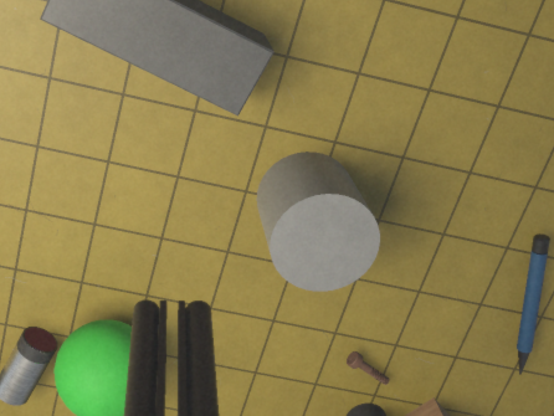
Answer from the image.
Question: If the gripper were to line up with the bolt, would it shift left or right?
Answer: Confirmed: right.

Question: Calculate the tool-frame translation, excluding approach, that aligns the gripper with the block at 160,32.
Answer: You'd go 7 mm to the left and 2 mm up.

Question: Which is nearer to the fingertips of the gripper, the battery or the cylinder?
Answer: Pretty sure it's the cylinder.

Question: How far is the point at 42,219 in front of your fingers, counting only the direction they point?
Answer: Approx. 299 mm.

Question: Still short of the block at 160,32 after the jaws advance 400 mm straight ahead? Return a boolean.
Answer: false

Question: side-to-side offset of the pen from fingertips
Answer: It comes to 240 mm to the right.

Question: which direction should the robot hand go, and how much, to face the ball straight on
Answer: Approximately 48 mm to the left and 202 mm down.

